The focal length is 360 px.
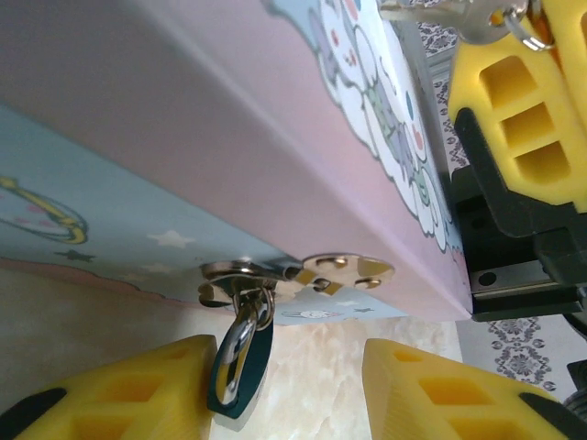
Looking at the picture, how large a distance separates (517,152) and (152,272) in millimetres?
92

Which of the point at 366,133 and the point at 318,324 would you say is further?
the point at 318,324

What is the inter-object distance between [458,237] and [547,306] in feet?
0.11

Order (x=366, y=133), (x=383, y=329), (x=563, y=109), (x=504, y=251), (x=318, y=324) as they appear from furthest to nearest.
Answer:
1. (x=383, y=329)
2. (x=318, y=324)
3. (x=504, y=251)
4. (x=563, y=109)
5. (x=366, y=133)

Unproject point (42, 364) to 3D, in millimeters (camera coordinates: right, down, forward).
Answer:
(-52, 30, 76)

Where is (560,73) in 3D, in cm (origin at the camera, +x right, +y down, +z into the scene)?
(6.0, -3.3, 7.8)

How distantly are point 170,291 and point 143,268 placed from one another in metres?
0.02

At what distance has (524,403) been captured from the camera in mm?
61

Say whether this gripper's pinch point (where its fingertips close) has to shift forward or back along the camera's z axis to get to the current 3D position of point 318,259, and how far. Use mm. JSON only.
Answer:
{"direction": "back", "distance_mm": 35}

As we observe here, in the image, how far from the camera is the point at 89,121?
35 millimetres

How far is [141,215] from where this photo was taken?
5.0 centimetres

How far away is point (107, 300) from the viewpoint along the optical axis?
92 mm

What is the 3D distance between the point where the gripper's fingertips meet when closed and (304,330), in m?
0.08

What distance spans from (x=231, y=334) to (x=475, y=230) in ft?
0.34

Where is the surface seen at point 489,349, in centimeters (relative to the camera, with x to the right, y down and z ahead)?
(31.9, 20.0, 56.4)

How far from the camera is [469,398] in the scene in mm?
69

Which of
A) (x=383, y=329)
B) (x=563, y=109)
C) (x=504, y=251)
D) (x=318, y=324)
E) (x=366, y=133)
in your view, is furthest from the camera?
(x=383, y=329)

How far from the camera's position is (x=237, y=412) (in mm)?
77

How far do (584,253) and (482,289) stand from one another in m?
0.04

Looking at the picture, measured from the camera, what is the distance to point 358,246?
0.06 meters

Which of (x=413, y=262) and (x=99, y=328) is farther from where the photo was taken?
(x=99, y=328)

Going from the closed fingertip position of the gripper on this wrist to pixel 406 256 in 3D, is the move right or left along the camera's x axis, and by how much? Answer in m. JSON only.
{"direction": "right", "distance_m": 0.019}

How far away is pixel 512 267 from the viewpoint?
0.404ft

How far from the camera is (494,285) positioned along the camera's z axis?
0.402ft

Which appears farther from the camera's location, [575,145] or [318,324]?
[318,324]

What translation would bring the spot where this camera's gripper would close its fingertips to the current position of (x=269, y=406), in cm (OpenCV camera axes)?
(-0.8, 3.5, 4.2)
